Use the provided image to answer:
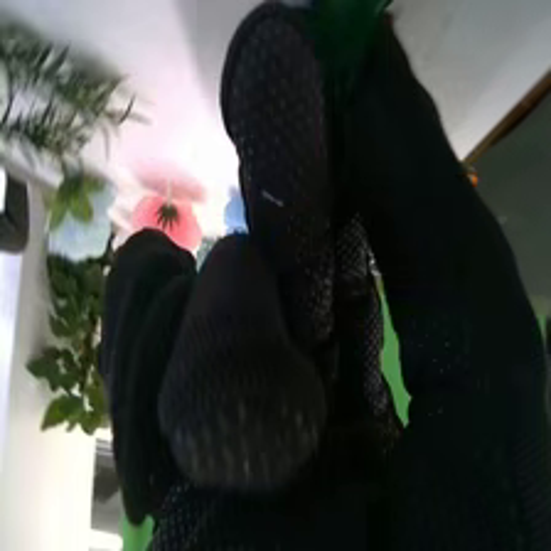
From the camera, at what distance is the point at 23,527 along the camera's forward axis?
232.4 cm

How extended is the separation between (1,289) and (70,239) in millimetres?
2908

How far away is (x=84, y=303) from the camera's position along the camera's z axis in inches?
98.81

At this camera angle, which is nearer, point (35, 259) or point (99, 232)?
point (99, 232)

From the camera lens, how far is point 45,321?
2.45 m

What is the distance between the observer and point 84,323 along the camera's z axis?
2.56 meters

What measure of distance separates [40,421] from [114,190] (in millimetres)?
3038

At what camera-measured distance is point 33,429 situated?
236.8cm

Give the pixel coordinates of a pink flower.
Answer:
(173,220)

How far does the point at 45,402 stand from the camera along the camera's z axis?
2462 mm

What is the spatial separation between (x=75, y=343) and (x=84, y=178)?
2.92 m

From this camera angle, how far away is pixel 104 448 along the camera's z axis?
3.00 m

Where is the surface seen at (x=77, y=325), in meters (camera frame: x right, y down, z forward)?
(-1.824, 0.269, 2.505)

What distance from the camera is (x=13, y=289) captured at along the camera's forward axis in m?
2.24

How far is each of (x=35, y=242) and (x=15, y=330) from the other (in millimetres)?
434

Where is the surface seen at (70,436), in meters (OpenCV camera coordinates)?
(-2.027, 0.896, 2.683)

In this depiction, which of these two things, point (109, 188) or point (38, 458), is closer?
point (109, 188)
